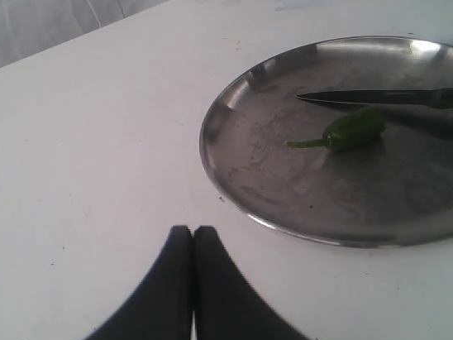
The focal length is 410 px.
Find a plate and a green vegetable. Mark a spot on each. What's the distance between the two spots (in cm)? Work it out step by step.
Plate: pixel (382, 193), depth: about 26.2 cm
Green vegetable: pixel (350, 131), depth: about 28.2 cm
Difference across the image: about 4.2 cm
Depth difference = 28.2 - 26.2 = 2.0 cm
Distance = sqrt(difference across the image^2 + depth difference^2) = sqrt(4.2^2 + 2.0^2) = 4.7 cm
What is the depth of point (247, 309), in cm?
7.5
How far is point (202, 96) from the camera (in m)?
0.426
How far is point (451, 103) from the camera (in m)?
0.312
